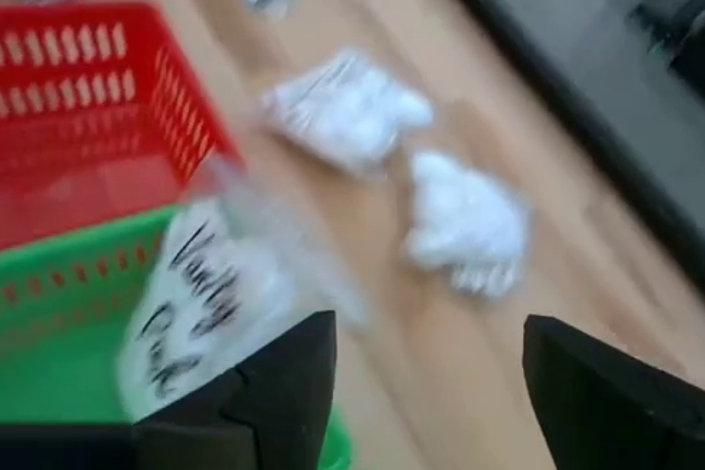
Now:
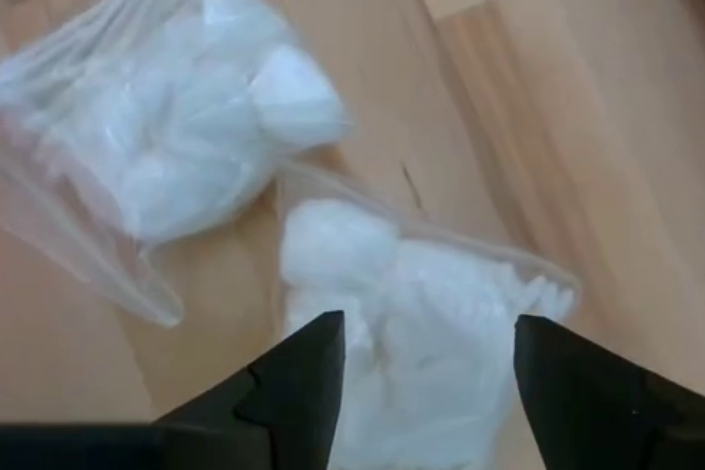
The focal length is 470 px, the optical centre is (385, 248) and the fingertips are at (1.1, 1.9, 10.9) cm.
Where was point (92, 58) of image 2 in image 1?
[333, 82]
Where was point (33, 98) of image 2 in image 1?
[306, 96]
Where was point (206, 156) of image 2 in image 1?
[384, 123]
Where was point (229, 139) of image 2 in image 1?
[391, 119]
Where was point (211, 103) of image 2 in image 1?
[384, 105]
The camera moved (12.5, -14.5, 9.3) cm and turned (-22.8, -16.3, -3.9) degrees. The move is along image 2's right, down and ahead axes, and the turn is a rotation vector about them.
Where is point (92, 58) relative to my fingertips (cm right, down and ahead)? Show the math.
Same point in image 1: (333, 82)
Lens distortion: small
Corrected for the turn = (333, 82) rotated by (22.8, 16.3, 3.9) degrees = (497, -184)
Disparity in x = 497 - 92 = 405 px
Pixels from centre = 497 - 385 = 112 px
Depth = (focal length × move right - pixels from centre × move ahead) / disparity = (470 × 12.5 - 112 × 9.3) / 405 = (5875 - 1041.6) / 405 = 4833.4 / 405 = 11.9 cm
Right of the camera = (x - centre x) × depth / focal length = (92 - 385) × 11.9 / 470 = -7.4 cm
Down from the camera = (y - centre y) × depth / focal length = (58 - 248) × 11.9 / 470 = -4.8 cm
Offset = (right, down, depth) - fingertips = (-7.4, -4.8, 11.9) - (1.1, 1.9, 10.9) = (-8.5, -6.7, 1.0) cm
If I closed now, would that point be between the fingertips? no
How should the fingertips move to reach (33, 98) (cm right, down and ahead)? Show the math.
Same point in image 1: (306, 96)
Lens distortion: small
Corrected for the turn = (306, 96) rotated by (22.8, 16.3, 3.9) degrees = (461, -158)
Disparity in x = 461 - 33 = 428 px
Pixels from centre = 461 - 385 = 76 px
Depth = (focal length × move right - pixels from centre × move ahead) / disparity = (470 × 12.5 - 76 × 9.3) / 428 = (5875 - 706.8) / 428 = 5168.2 / 428 = 12.1 cm
Right of the camera = (x - centre x) × depth / focal length = (33 - 385) × 12.1 / 470 = -9.1 cm
Down from the camera = (y - centre y) × depth / focal length = (98 - 248) × 12.1 / 470 = -3.9 cm
Offset = (right, down, depth) - fingertips = (-9.1, -3.9, 12.1) - (1.1, 1.9, 10.9) = (-10.2, -5.8, 1.2) cm
If I closed now, would that point be between the fingertips? no
